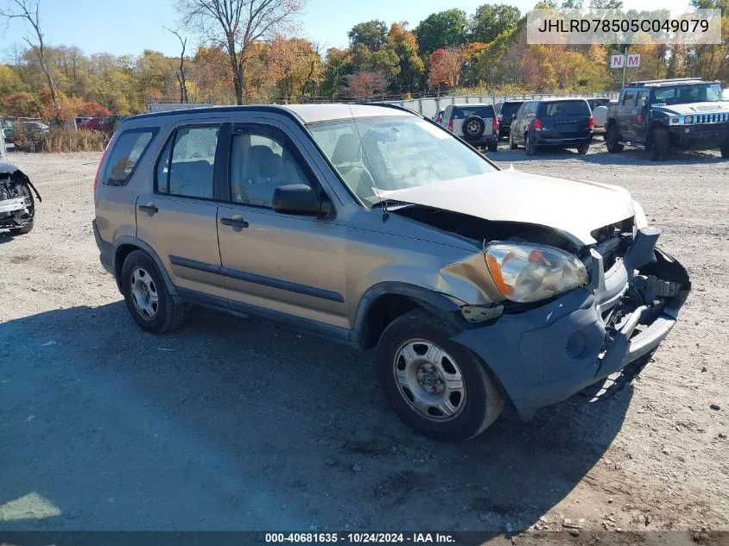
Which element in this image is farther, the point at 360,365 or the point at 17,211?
the point at 17,211

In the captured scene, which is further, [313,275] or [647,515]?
[313,275]

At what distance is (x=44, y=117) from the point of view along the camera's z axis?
45.6 m

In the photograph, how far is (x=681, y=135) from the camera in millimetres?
15412

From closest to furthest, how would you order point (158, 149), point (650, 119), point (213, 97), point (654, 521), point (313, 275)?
point (654, 521)
point (313, 275)
point (158, 149)
point (650, 119)
point (213, 97)

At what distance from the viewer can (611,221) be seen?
12.1 feet

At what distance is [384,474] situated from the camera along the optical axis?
3.35m

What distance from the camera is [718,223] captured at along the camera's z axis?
836 centimetres

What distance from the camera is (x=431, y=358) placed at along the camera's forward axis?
11.4 feet

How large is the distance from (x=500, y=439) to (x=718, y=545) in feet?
4.00

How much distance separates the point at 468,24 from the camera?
7001 cm

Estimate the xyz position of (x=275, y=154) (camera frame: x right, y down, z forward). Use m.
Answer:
(-0.63, -0.83, 4.32)

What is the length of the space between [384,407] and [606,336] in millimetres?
1487

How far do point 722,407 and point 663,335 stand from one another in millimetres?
627

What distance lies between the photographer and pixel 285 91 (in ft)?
141

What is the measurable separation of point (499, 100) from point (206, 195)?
117 feet

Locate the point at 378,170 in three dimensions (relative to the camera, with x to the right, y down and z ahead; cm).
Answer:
(10, -70, 420)

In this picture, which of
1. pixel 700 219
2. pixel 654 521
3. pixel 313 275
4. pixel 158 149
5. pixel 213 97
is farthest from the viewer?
pixel 213 97

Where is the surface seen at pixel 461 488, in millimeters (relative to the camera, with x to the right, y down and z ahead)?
(508, 1130, 3207)

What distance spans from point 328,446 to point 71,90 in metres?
66.6

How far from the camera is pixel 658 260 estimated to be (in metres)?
4.35

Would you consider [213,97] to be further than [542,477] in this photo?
Yes

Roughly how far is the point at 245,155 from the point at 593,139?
21.9 m
